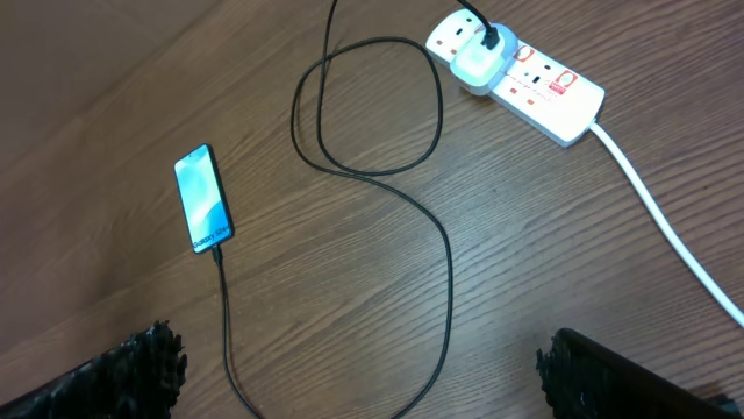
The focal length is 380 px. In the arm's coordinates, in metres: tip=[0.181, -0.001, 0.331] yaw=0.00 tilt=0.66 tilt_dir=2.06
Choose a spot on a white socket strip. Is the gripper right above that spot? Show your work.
White socket strip: at (543, 91)
Going straight down, the gripper lands at: (477, 283)
Gap right in the picture ≈ 0.076 m
Gap up in the picture ≈ 0.199 m
Picture right, in the arm's axes = (cos(yaw), sin(yaw)) = (cos(0.00), sin(0.00)) = (1.000, 0.000)
Picture up, in the arm's axes = (-sin(yaw), cos(yaw)) = (0.000, 1.000)
Move = gap right × picture right + gap up × picture up = 0.076 × (1.000, 0.000) + 0.199 × (0.000, 1.000) = (0.076, 0.199) m
Goal = tip + move = (0.181, -0.001) + (0.076, 0.199) = (0.257, 0.198) m
Distance to move = √(0.076² + 0.199²) = 0.213 m
Lined up (within 0.02 m)? 0.213 ≥ 0.02, so no
